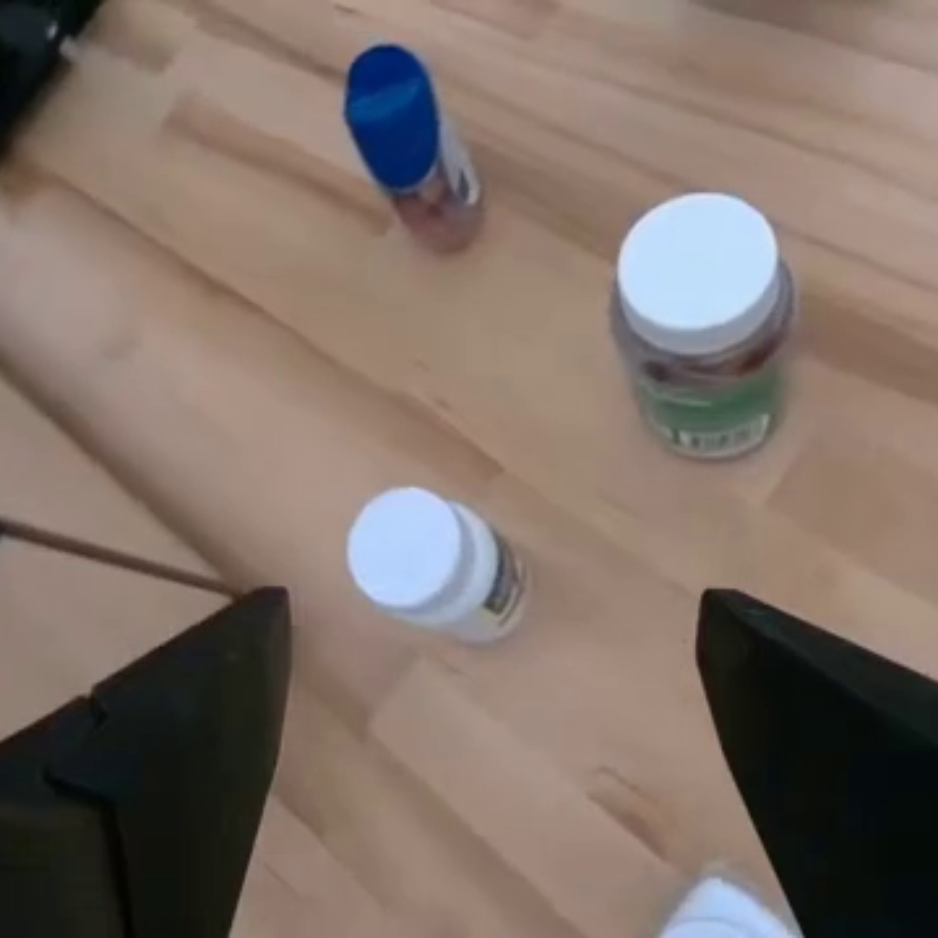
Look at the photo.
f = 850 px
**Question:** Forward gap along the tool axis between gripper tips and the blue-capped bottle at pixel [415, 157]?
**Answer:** It's 30.6 cm.

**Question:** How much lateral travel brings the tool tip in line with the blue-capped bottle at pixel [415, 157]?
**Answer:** 1.4 cm left, more or less.

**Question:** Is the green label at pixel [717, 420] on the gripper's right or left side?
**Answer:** Right!

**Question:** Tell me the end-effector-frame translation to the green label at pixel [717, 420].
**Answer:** It's 9.9 cm right, 3.5 cm down and 20.7 cm forward.

